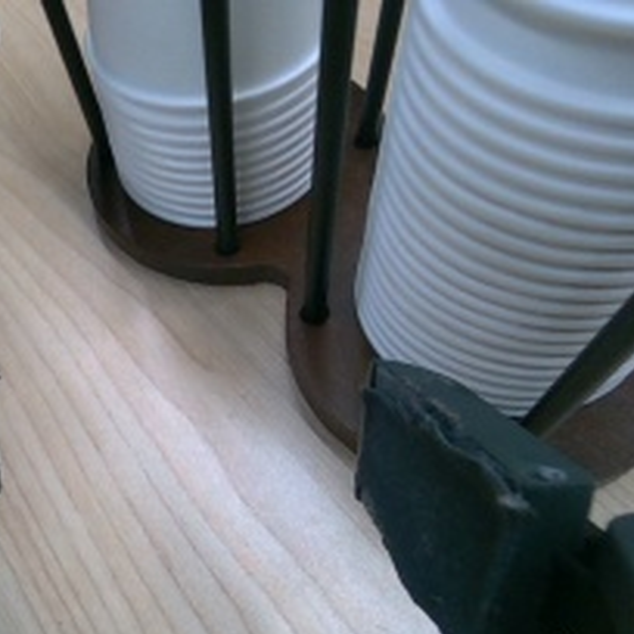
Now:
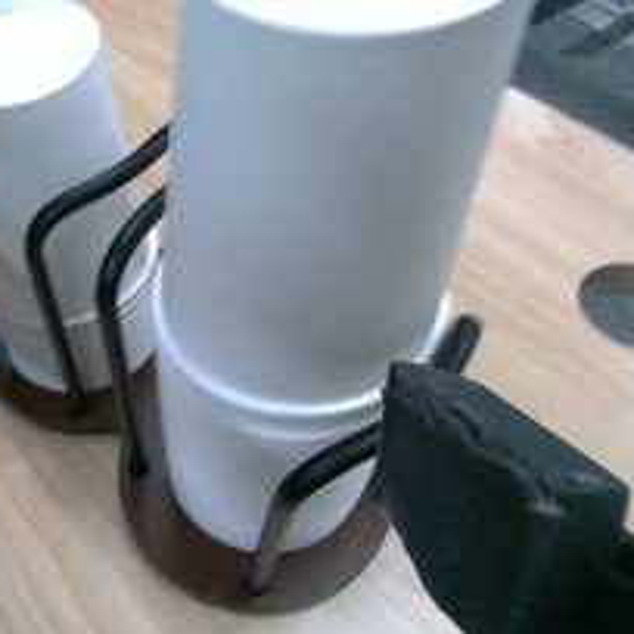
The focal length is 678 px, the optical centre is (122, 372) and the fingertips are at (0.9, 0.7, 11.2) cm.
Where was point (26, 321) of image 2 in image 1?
[173, 100]
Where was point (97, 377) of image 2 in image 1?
[265, 198]
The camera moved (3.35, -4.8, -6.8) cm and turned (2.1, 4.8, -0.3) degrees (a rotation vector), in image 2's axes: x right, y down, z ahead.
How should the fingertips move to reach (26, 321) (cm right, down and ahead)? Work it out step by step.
Match in image 1: (173, 100)
Lens distortion: small
With the camera's turn undone = (173, 100) rotated by (-2.1, -4.8, 0.3) degrees = (117, 129)
Parallax in y = 129 − 321 = -192 px
Pixels from centre = 129 − 372 = -243 px
Depth = (focal length × move down − pixels from centre × move ahead) / parallax = (678 × (-4.8) − (-243) × (-6.8)) / (-192) = (-3254.4 − 1652.4) / (-192) = -4906.8 / (-192) = 25.6 cm
Right of the camera = (x − centre x) × depth / focal length = (26 − 122) × 25.6 / 678 = -3.6 cm
Down from the camera = (y − centre y) × depth / focal length = (321 − 372) × 25.6 / 678 = -1.9 cm
From the fingertips = (right, down, depth) − fingertips = (-3.6, -1.9, 25.6) − (0.9, 0.7, 11.2) = (-4.5, -2.6, 14.4) cm
Between the fingers? no
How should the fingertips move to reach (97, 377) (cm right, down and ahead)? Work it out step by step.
Match in image 1: (265, 198)
Lens distortion: small
With the camera's turn undone = (265, 198) rotated by (-2.1, -4.8, 0.3) degrees = (206, 227)
Parallax in y = 227 − 377 = -150 px
Pixels from centre = 227 − 372 = -145 px
Depth = (focal length × move down − pixels from centre × move ahead) / parallax = (678 × (-4.8) − (-145) × (-6.8)) / (-150) = (-3254.4 − 986) / (-150) = -4240.4 / (-150) = 28.3 cm
Right of the camera = (x − centre x) × depth / focal length = (97 − 122) × 28.3 / 678 = -1.0 cm
Down from the camera = (y − centre y) × depth / focal length = (377 − 372) × 28.3 / 678 = 0.2 cm
From the fingertips = (right, down, depth) − fingertips = (-1.0, 0.2, 28.3) − (0.9, 0.7, 11.2) = (-1.9, -0.5, 17.1) cm
Between the fingers? no
